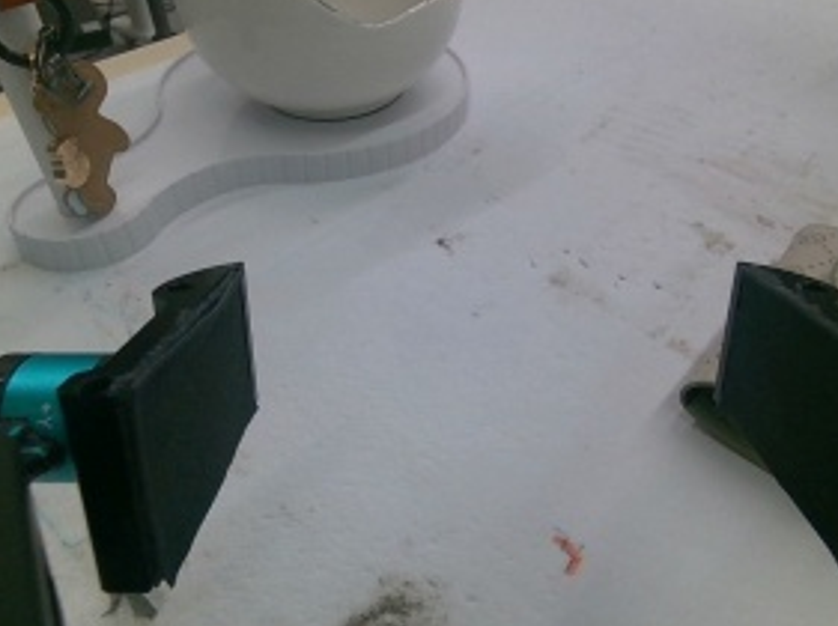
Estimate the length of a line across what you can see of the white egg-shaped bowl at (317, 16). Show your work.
Real span ≈ 12.2 cm
Edges: (186, 28), (454, 28)
Span in the image = 454 − 186 = 268 px
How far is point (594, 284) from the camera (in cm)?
25.9
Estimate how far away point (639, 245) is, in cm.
27.7
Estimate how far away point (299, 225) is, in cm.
28.3
